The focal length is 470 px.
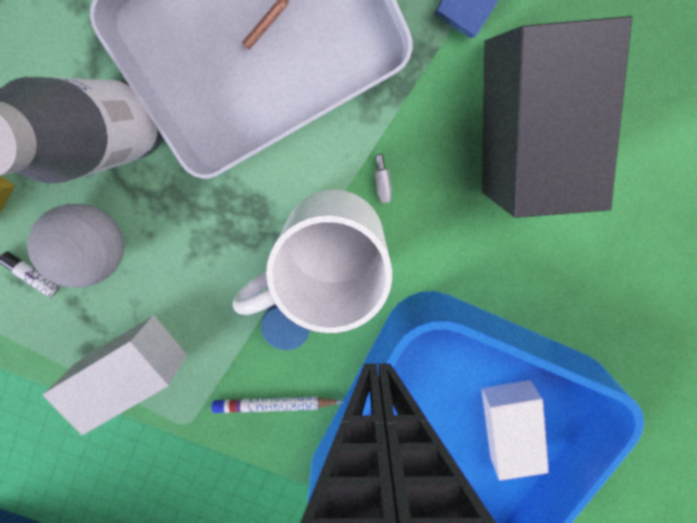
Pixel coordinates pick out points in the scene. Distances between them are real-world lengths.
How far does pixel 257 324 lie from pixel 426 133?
0.19 metres

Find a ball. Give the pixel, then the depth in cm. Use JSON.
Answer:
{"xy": [75, 245], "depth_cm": 29.4}

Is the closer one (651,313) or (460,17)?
(460,17)

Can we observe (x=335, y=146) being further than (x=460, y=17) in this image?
Yes

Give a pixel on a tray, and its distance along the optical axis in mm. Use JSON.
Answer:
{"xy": [239, 84], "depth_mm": 308}

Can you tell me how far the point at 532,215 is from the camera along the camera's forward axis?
26.6 centimetres

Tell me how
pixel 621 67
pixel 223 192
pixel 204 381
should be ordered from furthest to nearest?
pixel 204 381 > pixel 223 192 > pixel 621 67

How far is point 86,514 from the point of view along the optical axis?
50.94 inches

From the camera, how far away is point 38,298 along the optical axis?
14.32 inches

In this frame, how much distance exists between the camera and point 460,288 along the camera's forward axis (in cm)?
36.0

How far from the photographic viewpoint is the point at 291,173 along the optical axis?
1.084 ft

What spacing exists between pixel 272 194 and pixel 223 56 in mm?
94

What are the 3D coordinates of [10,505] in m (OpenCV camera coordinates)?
(-0.919, 0.662, 1.284)

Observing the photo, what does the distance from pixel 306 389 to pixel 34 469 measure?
1.24 m

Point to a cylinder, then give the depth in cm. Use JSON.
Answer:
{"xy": [282, 329], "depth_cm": 34.8}

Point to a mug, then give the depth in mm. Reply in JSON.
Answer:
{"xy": [325, 265], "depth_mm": 349}

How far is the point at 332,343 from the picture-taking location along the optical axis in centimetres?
37.7

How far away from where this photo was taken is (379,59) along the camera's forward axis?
11.90 inches

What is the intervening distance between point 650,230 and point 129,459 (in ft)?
4.27

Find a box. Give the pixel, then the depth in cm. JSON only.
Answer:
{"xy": [553, 116], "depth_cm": 24.8}

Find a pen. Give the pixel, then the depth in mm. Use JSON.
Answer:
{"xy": [271, 404], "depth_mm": 386}

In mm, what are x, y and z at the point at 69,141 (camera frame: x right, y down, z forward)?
(-130, -56, 219)

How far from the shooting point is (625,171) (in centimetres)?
33.0
